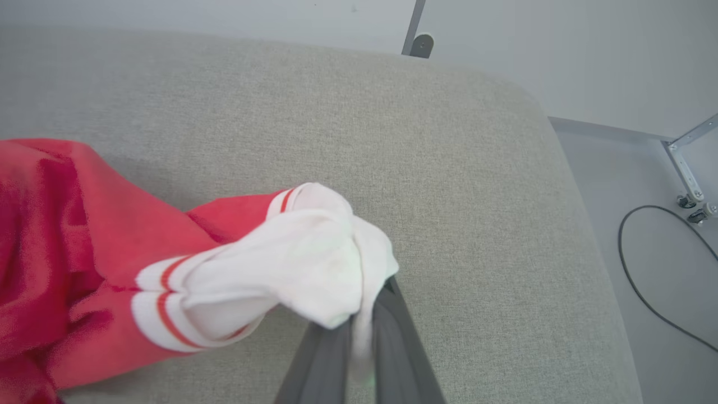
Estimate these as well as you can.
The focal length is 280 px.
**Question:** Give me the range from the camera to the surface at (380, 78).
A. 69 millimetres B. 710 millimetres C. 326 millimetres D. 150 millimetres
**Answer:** C. 326 millimetres

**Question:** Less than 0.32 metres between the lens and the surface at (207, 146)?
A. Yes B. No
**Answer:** A. Yes

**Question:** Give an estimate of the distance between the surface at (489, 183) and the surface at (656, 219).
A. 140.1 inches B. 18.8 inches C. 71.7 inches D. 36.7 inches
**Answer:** D. 36.7 inches

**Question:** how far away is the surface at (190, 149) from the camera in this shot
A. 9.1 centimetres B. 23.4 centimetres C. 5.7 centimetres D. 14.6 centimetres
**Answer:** B. 23.4 centimetres

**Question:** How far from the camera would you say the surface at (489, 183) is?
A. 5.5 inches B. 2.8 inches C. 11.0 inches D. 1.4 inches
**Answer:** C. 11.0 inches

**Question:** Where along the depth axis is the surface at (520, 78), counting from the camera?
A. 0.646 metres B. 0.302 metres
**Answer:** A. 0.646 metres

